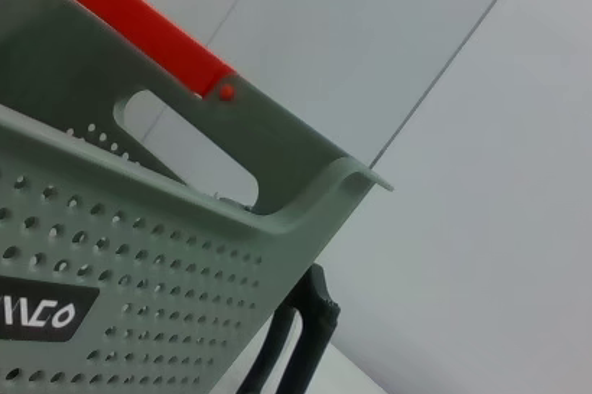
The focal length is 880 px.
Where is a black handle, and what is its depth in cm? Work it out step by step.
Position in the image: (309, 299)
Edges: (267, 335), (319, 360)
Apparent span = sqrt((319 - 267)**2 + (360 - 335)**2) = 58 px
Physical span ~ 3.9 cm
Distance = focal length * physical span / apparent span = 880 * 3.9 / 58 = 59.2 cm
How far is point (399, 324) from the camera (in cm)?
95.5
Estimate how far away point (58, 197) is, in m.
0.240
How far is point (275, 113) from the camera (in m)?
0.443
